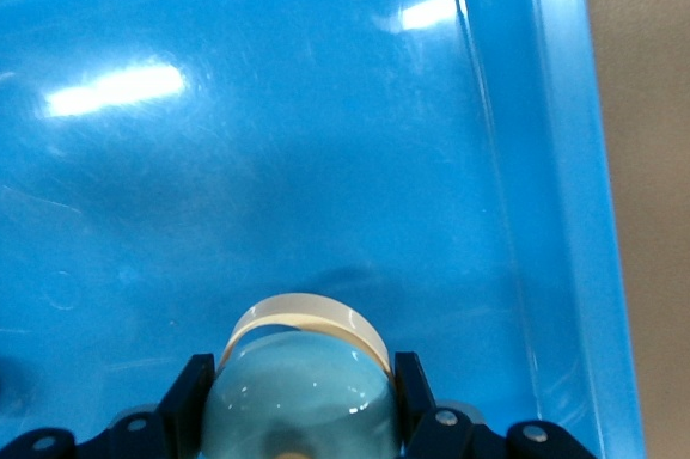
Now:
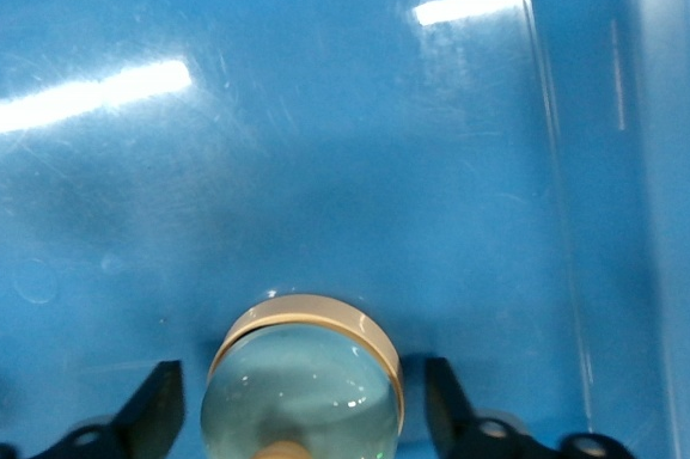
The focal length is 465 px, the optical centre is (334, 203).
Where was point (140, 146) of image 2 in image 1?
[151, 175]
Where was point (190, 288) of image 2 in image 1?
[195, 294]
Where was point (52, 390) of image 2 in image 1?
[76, 384]
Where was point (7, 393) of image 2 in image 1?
[37, 387]
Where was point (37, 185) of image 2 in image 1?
[62, 209]
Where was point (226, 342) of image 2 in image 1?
[231, 341]
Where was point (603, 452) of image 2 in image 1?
on the gripper
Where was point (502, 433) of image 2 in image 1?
on the gripper
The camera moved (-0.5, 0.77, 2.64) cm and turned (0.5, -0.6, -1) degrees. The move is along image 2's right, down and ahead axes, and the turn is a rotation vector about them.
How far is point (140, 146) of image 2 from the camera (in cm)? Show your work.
Match in image 1: (151, 175)
Lens distortion: small
Corrected for the turn = (151, 175) rotated by (-0.5, 0.6, 1) degrees = (157, 176)
Disparity in y = 176 − 146 = 30 px
Pixels from centre = 176 − 203 = -27 px
Depth = (focal length × move down − pixels from centre × move ahead) ÷ disparity = (465 × 0.77 − (-27) × 2.64) ÷ 30 = (358.05 − (-71.28)) ÷ 30 = 429.33 ÷ 30 = 14.3 cm
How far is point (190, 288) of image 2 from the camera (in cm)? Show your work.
Match in image 1: (195, 294)
Lens distortion: small
Corrected for the turn = (195, 294) rotated by (-0.5, 0.6, 1) degrees = (198, 296)
Disparity in x = 198 − 190 = 8 px, too small to triangulate
Depth ≈ 15.4 cm
